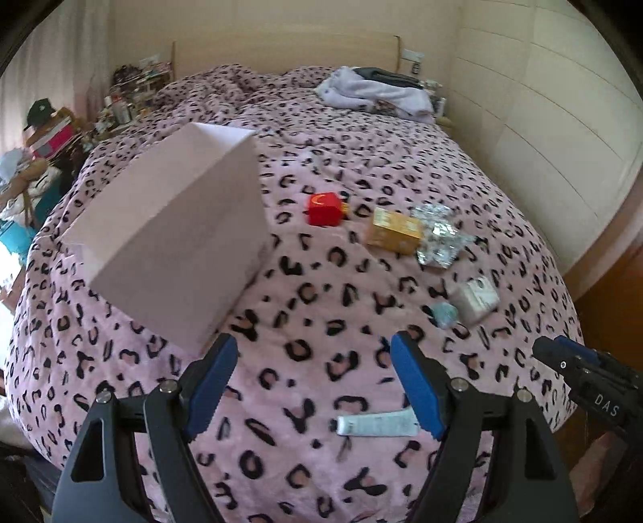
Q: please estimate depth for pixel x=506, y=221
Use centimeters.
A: 47.6 cm.
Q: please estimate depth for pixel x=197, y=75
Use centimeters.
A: 96.0 cm.
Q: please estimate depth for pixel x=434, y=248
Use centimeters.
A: 37.8 cm.
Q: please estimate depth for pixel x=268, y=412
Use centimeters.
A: 25.6 cm.
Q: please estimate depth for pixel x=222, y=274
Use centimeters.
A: 27.4 cm.
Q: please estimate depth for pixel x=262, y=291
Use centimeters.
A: 34.5 cm.
